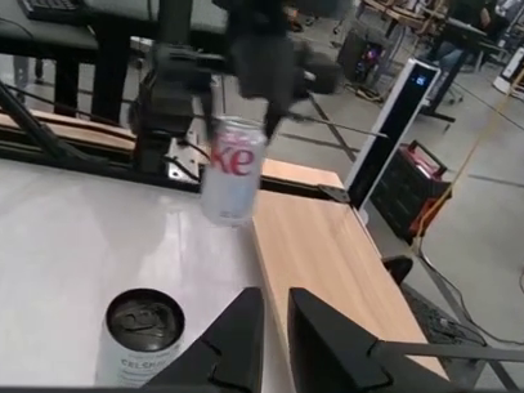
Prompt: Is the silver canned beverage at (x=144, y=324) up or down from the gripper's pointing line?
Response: Down.

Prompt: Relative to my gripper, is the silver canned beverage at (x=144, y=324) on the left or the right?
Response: Left.

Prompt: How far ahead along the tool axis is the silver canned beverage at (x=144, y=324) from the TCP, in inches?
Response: Roughly 5.9 in.

